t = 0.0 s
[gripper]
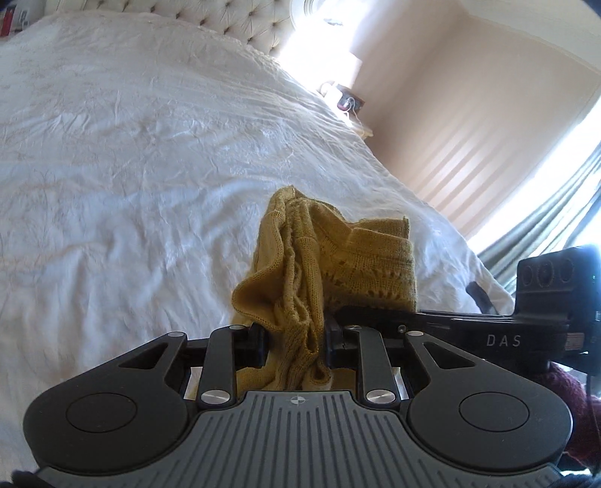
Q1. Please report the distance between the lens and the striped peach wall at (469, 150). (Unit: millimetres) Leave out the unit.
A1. 1454

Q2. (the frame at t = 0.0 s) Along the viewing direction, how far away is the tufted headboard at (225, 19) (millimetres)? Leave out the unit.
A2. 1104

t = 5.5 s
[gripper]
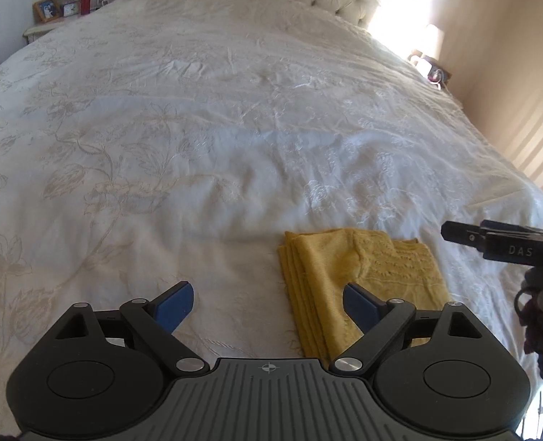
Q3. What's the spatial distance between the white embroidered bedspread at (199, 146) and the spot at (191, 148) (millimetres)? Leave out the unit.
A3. 13

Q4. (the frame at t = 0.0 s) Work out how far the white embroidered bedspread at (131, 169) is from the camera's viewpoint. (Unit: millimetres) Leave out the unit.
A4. 414

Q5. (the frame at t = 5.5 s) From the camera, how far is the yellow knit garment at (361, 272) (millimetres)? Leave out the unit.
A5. 275

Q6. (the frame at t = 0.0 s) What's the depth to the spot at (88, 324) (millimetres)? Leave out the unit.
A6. 245

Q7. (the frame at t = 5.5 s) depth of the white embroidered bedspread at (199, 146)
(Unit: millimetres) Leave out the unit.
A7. 340

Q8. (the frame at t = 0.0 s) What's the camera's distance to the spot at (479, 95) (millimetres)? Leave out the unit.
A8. 1344

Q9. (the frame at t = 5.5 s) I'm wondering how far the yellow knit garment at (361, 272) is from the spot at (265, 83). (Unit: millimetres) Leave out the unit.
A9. 437

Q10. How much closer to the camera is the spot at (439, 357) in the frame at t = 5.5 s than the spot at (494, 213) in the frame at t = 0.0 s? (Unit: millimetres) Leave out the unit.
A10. 1255

